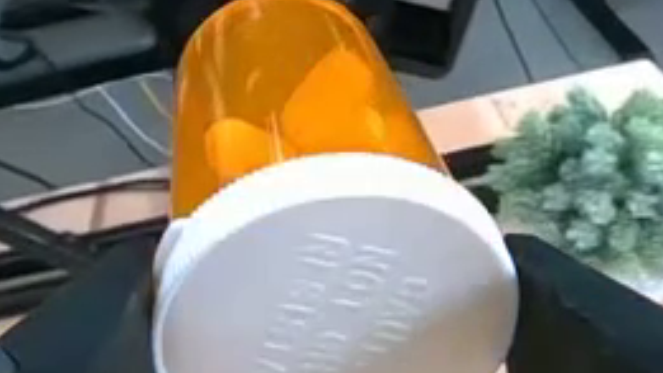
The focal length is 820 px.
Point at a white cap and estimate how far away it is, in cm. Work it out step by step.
Position in the image: (336, 267)
Edge pixels: (156, 308), (514, 308)
Span in pixels = 514 - 156 = 358 px
True span ≈ 4.1 cm
Distance = focal length * true span / span in pixels = 820 * 4.1 / 358 = 9.4 cm
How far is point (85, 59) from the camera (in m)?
0.990
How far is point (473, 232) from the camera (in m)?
0.090
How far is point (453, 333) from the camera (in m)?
0.095
